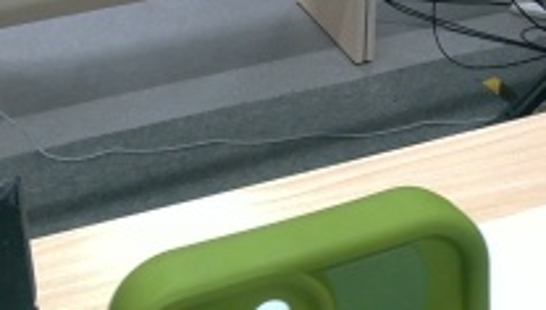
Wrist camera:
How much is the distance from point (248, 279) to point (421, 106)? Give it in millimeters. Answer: 1549 mm.
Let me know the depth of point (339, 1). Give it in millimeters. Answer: 1774 mm.
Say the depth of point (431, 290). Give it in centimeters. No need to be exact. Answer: 11 cm.
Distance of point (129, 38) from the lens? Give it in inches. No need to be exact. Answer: 82 in.
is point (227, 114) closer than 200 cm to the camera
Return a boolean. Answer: True
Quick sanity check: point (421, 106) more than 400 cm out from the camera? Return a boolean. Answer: False
